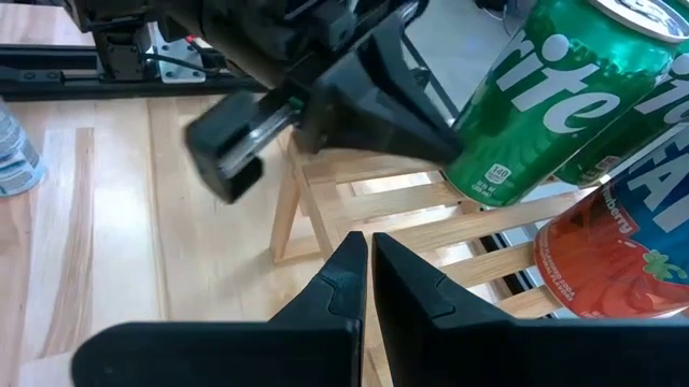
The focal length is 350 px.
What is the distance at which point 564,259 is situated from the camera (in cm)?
18.5

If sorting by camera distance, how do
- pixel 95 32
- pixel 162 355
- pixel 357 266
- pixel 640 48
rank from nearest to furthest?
pixel 162 355
pixel 357 266
pixel 640 48
pixel 95 32

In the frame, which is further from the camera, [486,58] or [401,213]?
[486,58]

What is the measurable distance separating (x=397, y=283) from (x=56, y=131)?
0.440m

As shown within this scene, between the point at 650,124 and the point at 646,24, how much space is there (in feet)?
0.293

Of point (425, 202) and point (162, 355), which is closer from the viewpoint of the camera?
point (162, 355)

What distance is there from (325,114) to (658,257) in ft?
0.525

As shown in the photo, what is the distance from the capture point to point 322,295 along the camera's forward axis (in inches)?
2.61

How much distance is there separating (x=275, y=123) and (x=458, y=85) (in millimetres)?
2251

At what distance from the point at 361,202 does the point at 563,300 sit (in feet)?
0.404

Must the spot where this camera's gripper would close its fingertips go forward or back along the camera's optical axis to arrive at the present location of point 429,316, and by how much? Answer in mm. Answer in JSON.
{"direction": "back", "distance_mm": 50}

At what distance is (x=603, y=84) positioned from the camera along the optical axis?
154mm

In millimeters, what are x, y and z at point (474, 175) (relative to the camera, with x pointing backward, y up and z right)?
(-214, 9, 81)

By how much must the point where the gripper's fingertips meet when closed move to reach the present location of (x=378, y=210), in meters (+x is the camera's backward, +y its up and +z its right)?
(-0.097, 0.007, 0.011)

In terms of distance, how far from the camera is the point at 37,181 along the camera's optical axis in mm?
328

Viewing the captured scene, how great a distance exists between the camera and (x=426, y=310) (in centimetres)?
6.1

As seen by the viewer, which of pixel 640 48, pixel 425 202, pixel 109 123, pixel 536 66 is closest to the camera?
pixel 640 48

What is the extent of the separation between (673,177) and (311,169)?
0.169 meters

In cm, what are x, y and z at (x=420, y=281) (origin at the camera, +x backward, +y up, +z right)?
(-7.2, -1.9, 1.6)

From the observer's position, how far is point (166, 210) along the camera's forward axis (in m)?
0.350

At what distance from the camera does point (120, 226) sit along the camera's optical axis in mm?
329

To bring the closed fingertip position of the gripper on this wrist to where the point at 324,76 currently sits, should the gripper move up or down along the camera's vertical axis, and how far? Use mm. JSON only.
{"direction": "up", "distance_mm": 70}

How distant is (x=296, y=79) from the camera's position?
0.166m

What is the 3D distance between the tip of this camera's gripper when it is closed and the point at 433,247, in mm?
101

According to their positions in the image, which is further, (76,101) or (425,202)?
(76,101)

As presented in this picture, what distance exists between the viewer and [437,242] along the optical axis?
20.3cm

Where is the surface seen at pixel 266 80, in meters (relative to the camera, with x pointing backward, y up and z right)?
(-0.193, 0.061, -0.042)
